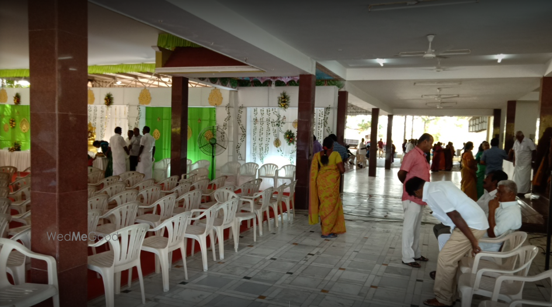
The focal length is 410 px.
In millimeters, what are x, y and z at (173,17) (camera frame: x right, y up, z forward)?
(-1135, 1503, 4500)

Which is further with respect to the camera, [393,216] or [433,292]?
[393,216]

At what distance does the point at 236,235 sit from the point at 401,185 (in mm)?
8778

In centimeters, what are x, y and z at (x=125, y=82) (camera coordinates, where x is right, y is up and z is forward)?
(-537, 254, 1452)

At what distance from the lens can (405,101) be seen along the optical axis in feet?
53.8

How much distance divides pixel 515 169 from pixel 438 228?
17.3ft

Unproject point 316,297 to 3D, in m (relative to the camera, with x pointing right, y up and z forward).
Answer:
(0.38, -1.35, 3.82)

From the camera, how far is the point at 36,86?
302 cm

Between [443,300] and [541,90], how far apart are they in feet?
24.0

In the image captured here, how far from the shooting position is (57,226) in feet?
9.85

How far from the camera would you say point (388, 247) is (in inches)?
221

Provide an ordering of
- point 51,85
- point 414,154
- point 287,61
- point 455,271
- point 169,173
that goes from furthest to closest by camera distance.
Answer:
1. point 169,173
2. point 287,61
3. point 414,154
4. point 455,271
5. point 51,85

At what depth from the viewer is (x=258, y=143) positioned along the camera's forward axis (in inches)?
462

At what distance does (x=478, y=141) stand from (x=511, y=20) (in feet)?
91.9

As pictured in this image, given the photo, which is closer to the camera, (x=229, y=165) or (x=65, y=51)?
(x=65, y=51)

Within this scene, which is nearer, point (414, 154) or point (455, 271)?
point (455, 271)

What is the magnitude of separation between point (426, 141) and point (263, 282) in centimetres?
238

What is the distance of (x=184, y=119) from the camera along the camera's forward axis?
924 centimetres

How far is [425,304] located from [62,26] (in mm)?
3793

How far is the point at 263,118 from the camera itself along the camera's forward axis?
38.1ft

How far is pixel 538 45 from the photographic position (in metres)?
6.47

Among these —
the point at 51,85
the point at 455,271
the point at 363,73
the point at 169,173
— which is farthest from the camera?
the point at 169,173

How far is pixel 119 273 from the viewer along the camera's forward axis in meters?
3.62
